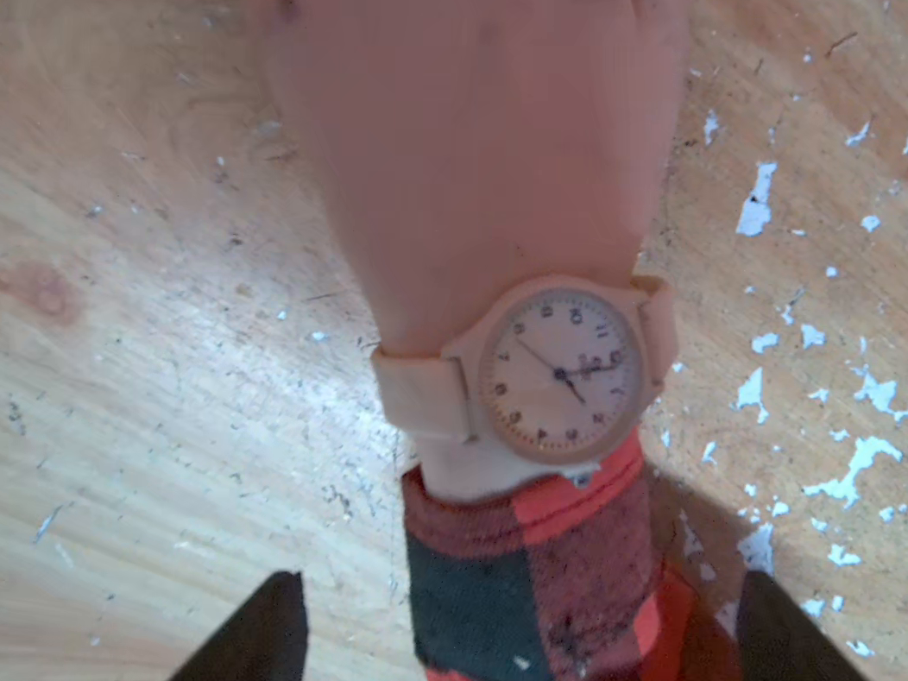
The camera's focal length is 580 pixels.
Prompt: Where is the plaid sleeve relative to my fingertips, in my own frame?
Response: right by 1.4 cm, down by 3.5 cm, forward by 1.0 cm

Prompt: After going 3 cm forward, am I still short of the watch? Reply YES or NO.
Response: NO

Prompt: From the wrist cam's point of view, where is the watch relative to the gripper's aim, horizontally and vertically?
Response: right by 0.6 cm, up by 2.7 cm

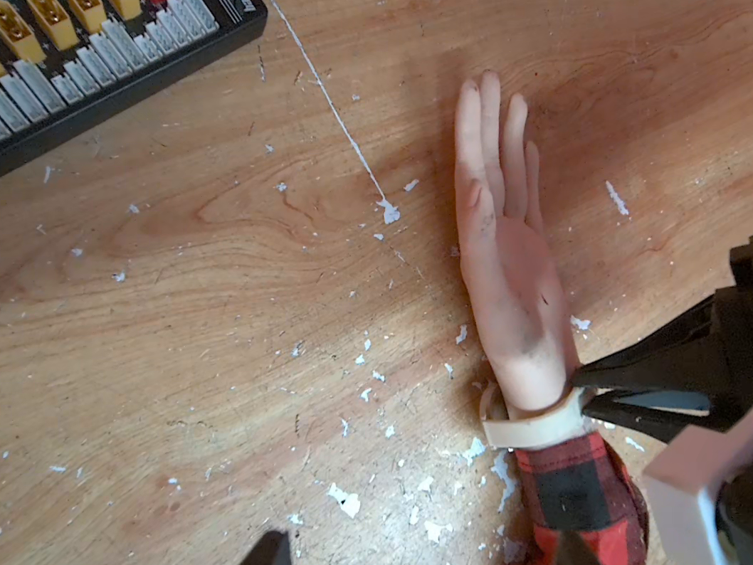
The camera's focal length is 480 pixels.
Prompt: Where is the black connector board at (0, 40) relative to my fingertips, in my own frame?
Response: left by 15.6 cm, up by 8.3 cm, forward by 13.5 cm

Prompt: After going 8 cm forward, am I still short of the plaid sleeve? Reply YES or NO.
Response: YES

